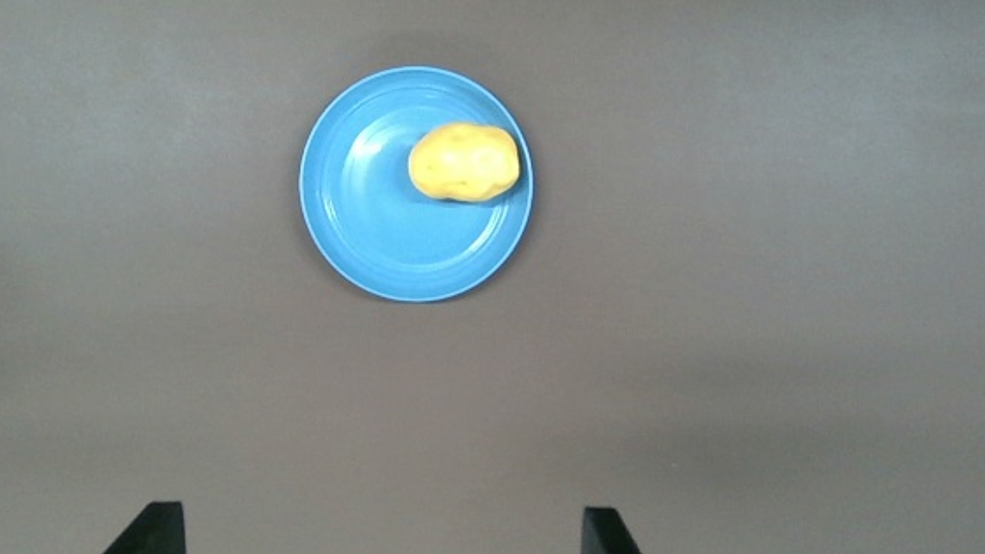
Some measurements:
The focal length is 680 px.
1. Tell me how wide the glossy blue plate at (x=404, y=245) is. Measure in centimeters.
19.7cm.
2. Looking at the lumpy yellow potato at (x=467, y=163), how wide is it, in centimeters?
6.2cm.
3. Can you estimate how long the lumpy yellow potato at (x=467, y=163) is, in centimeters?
8.8cm.
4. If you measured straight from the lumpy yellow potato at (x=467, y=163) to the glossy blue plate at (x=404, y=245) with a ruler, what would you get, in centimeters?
9.8cm.
